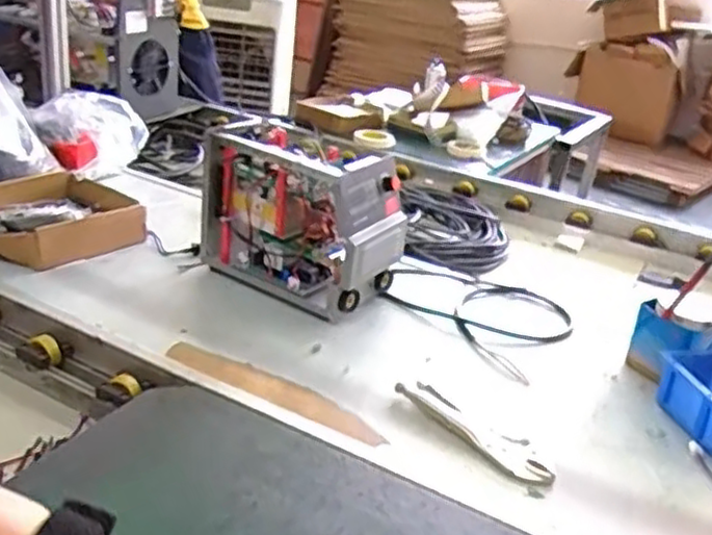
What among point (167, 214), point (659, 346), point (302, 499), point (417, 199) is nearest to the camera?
point (302, 499)

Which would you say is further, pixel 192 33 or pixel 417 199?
pixel 192 33

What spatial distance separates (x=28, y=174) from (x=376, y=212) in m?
0.709

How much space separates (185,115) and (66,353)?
1390mm

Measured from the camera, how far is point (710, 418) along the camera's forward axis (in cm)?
89.8

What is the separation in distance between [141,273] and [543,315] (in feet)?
2.162

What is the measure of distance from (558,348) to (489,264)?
0.487 meters

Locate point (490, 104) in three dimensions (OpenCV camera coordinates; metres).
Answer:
(0.409, -0.497, 2.244)

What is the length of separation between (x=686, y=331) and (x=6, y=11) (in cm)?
205.0

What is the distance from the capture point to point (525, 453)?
0.844 metres

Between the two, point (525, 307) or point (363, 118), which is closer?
point (525, 307)

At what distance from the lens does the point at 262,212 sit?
1.150 meters

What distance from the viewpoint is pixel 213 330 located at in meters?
1.077

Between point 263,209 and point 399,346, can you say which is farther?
point 263,209

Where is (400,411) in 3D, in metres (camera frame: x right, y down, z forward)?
(0.056, 0.180, 0.919)

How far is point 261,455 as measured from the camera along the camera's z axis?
798 mm

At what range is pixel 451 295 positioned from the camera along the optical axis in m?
1.202

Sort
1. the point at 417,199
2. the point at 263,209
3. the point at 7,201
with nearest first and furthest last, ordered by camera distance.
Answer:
the point at 263,209, the point at 7,201, the point at 417,199

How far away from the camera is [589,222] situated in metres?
1.776

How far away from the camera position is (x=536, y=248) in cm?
174.2

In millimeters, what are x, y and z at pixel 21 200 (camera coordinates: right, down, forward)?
(-619, -124, 1359)

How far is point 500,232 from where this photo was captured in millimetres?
1634

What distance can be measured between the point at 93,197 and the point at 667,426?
107.4cm
